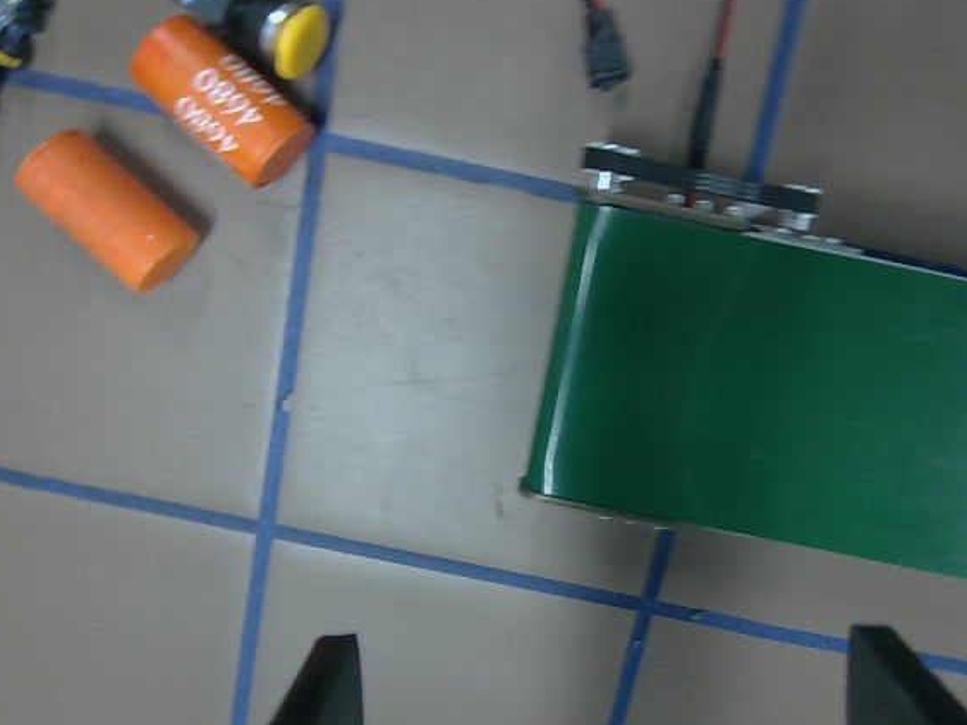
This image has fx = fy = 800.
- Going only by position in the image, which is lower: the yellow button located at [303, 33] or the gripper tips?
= The gripper tips
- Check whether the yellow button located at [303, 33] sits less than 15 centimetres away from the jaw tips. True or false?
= False
